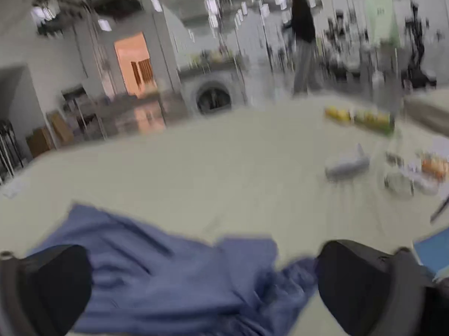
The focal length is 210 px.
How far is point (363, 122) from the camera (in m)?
0.606
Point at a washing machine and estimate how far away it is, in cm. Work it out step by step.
Location: (214, 88)
Edges: (181, 94), (244, 83)
Apparent span = √((244 - 181)² + (94 - 83)²) = 64 px
True span ≈ 63.7 cm
Depth = focal length · true span / apparent span = 210 · 63.7 / 64 = 209.0 cm
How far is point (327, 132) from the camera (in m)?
0.635
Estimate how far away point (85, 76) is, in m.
6.032
